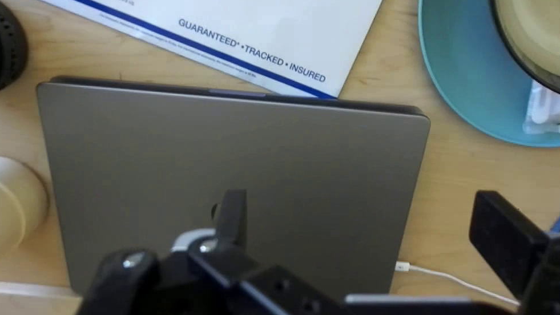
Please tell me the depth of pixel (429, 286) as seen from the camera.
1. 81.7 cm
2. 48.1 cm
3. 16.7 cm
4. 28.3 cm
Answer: 2.
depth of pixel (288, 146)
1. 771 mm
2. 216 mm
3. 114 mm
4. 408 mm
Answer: 4.
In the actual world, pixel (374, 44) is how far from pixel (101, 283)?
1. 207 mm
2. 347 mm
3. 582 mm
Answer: 2.
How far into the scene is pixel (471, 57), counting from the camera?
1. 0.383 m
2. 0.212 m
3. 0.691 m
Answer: 1.
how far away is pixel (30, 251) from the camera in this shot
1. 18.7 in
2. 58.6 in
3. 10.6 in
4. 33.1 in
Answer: 1.
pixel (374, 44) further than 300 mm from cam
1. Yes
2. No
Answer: 1.
